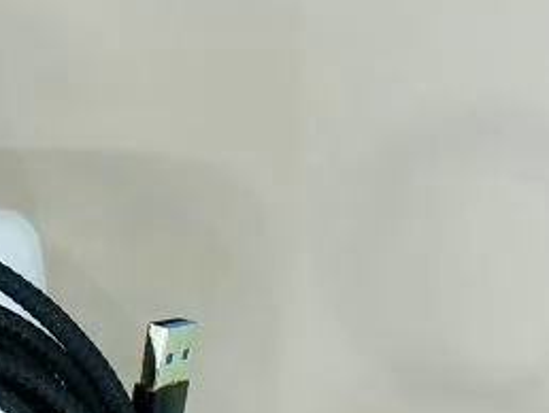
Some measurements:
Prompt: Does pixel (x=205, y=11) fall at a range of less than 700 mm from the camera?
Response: Yes

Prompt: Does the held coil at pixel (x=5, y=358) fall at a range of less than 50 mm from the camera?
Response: No

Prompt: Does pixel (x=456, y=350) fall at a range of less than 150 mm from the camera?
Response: No

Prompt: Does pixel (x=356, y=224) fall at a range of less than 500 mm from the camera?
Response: Yes

